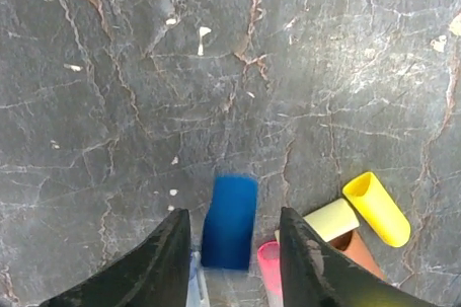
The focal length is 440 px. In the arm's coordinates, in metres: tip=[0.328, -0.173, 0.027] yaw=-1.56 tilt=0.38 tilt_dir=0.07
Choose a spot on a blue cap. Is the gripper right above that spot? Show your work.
Blue cap: at (228, 224)
Where the gripper would land: (234, 205)
Error right in the picture: about -0.002 m
Error up in the picture: about -0.006 m
Picture right, in the arm's axes = (cos(yaw), sin(yaw)) = (cos(-1.56), sin(-1.56)) = (0.011, -1.000)
Picture up, in the arm's axes = (-sin(yaw), cos(yaw)) = (1.000, 0.011)
Move = error right * picture right + error up * picture up = -0.002 * (0.011, -1.000) + (-0.006) * (1.000, 0.011) = (-0.006, 0.002) m
Target = tip + move = (0.328, -0.173) + (-0.006, 0.002) = (0.322, -0.171) m
Length of the move = sqrt((-0.006)^2 + 0.002^2) = 0.006 m
Lined up (within 0.02 m)? 0.006 < 0.02, so yes
